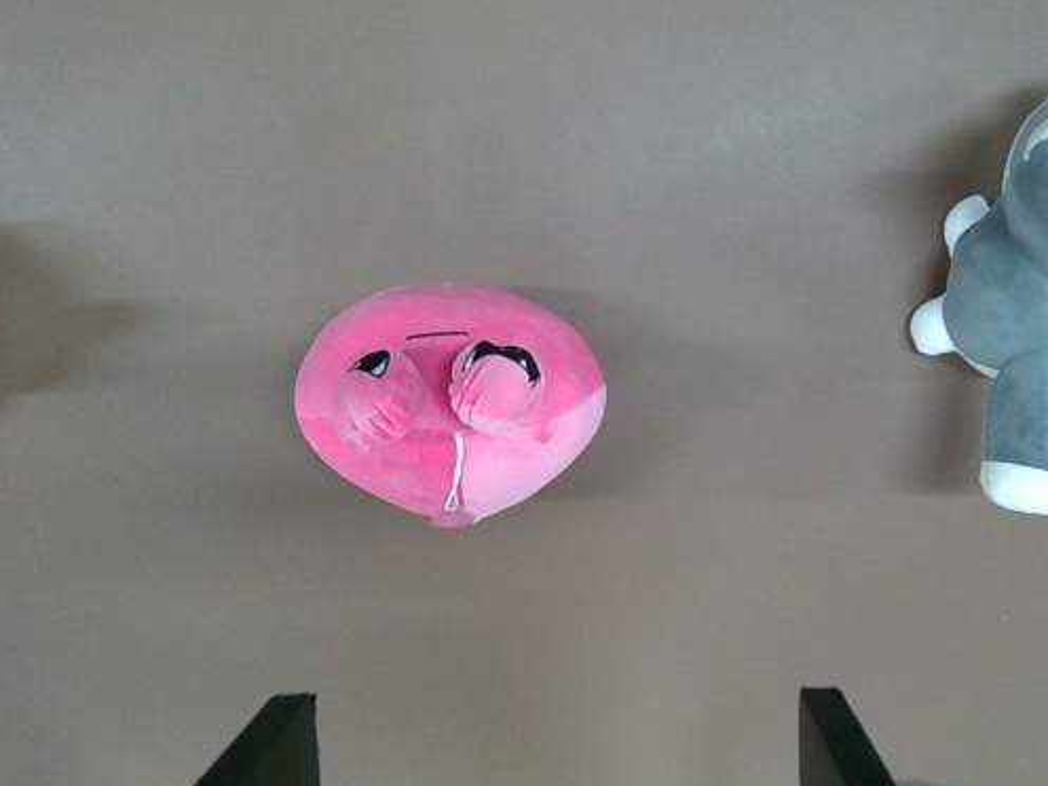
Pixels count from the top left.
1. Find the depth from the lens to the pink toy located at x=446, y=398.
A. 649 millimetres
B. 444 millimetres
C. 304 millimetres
B.
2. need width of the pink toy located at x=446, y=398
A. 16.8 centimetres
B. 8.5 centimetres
A.
